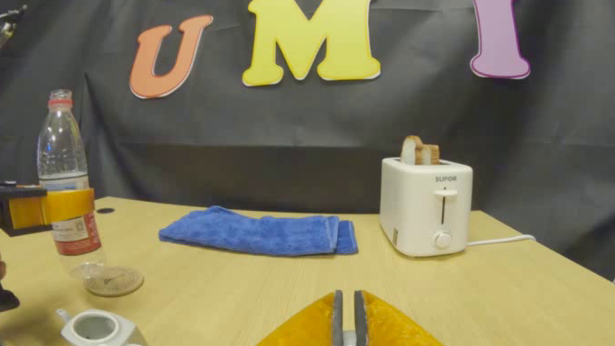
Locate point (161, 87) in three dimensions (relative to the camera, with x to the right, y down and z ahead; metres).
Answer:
(-0.485, -0.317, 0.856)

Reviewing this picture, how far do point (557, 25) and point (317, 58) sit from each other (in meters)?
0.639

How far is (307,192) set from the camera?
2.518ft

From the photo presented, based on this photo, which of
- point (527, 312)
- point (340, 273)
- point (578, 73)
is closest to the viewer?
point (527, 312)

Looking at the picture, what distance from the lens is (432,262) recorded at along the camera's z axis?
41.4 centimetres

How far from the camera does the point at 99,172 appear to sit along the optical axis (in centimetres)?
98.9

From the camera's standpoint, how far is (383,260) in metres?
0.440

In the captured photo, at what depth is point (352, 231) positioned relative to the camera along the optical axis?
0.551 m

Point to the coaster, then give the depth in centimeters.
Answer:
[113,279], 34.1 centimeters

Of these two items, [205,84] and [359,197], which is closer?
[359,197]

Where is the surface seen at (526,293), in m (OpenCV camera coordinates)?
(0.268, 0.171, 0.267)

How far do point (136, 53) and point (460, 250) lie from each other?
3.916 ft

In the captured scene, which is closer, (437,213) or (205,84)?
(437,213)

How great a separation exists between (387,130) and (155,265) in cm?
58.0

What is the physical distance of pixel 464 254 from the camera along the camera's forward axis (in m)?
0.426

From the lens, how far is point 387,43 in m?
0.635

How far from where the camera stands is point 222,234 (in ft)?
1.785

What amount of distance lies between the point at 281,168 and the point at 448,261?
19.43 inches
